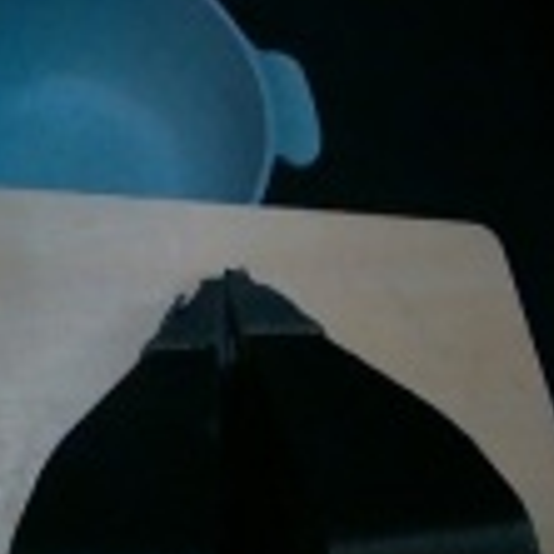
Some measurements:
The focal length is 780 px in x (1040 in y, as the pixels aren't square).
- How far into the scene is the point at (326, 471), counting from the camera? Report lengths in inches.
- 3.3 inches
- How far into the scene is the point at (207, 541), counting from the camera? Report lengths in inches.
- 2.9 inches
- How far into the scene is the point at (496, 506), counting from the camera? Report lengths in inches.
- 3.1 inches
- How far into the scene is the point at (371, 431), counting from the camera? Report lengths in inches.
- 3.6 inches
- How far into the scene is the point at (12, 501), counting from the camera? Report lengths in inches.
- 4.2 inches
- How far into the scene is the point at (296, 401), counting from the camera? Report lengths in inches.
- 3.9 inches
